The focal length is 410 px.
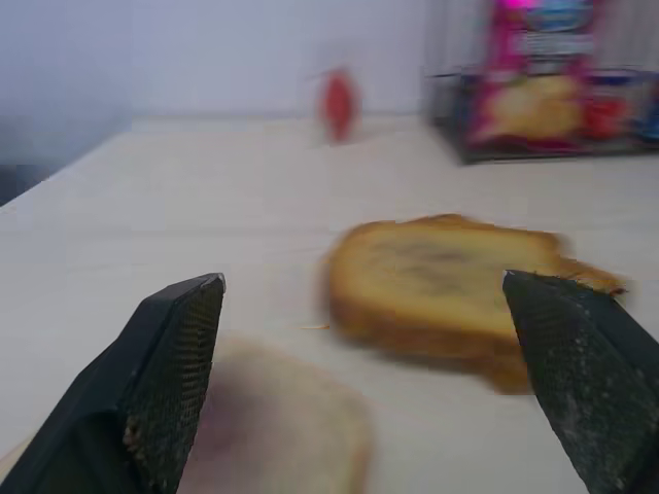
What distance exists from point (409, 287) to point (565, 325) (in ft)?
0.433

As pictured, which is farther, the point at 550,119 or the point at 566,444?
the point at 550,119

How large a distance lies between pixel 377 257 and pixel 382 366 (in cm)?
6.3

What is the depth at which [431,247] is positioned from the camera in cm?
24.3

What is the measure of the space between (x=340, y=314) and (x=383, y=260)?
41 mm

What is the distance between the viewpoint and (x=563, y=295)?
0.079 metres

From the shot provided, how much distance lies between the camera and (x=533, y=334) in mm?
89

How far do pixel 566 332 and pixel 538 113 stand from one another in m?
0.439

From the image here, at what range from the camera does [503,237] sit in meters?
0.250

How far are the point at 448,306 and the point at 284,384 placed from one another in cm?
8.6

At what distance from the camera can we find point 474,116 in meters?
0.468

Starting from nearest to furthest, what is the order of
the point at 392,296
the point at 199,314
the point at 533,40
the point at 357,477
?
the point at 199,314 < the point at 357,477 < the point at 392,296 < the point at 533,40

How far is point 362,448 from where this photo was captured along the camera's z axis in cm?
16.1

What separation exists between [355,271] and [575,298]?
156mm

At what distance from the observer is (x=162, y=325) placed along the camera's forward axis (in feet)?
0.232

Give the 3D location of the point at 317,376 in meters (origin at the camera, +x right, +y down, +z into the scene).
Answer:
(-0.006, 0.062, 0.199)

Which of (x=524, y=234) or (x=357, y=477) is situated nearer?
(x=357, y=477)

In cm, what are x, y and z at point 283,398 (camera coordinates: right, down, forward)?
(-2.1, 6.7, 18.2)

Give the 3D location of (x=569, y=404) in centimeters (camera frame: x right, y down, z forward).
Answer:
(4.5, 2.9, 7.6)

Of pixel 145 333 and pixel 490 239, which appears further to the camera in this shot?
pixel 490 239

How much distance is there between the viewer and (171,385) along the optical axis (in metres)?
0.070

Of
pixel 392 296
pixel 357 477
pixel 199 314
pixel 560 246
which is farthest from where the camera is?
pixel 560 246

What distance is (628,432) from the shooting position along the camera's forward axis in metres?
0.062
